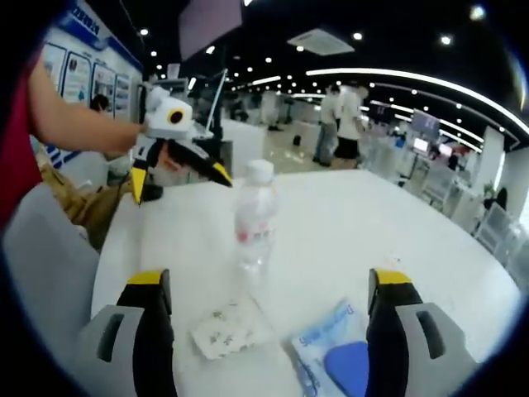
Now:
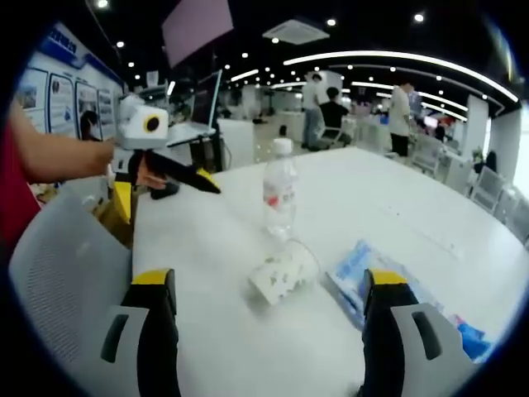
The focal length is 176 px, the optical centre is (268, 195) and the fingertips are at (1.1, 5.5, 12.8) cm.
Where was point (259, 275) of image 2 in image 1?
[201, 331]
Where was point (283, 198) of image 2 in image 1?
[255, 236]
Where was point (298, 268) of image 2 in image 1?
[246, 332]
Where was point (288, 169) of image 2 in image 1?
[264, 200]
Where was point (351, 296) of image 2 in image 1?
[311, 368]
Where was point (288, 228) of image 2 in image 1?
[261, 267]
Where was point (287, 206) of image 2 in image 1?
[259, 244]
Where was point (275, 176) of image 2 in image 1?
[247, 209]
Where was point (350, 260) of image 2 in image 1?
[322, 326]
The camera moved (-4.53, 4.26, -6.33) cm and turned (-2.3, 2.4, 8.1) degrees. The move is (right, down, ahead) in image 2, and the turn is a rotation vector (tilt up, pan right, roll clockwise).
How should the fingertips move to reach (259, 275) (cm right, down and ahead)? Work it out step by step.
Same point in image 1: (201, 331)
Lens distortion: too large to triangulate
Estimated depth: about 19.8 cm
Right of the camera: about -1.0 cm
Down from the camera: about 9.8 cm
Offset = (right, down, depth) - fingertips = (-1.0, 9.8, 19.8) - (1.1, 5.5, 12.8) = (-2.1, 4.3, 7.0) cm
Would the fingertips close on that exact spot? no
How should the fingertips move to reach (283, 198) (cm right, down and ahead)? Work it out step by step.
Same point in image 1: (255, 236)
Lens distortion: small
Without the rotation = (255, 236) rotated by (2.3, -2.4, -8.1) degrees = (253, 231)
Parallax in y = 231 - 198 = 33 px
Pixels from centre = 231 - 195 = 36 px
Depth = (focal length * move down - pixels from centre * move ahead) / parallax = (176 * 4.26 - 36 * (-6.33)) / 33 = (749.76 - (-227.88)) / 33 = 977.64 / 33 = 29.6 cm
Right of the camera: about 2.7 cm
Down from the camera: about 0.5 cm
Offset = (right, down, depth) - fingertips = (2.7, 0.5, 29.6) - (1.1, 5.5, 12.8) = (1.6, -5.0, 16.8) cm
Would the fingertips close on that exact spot? no
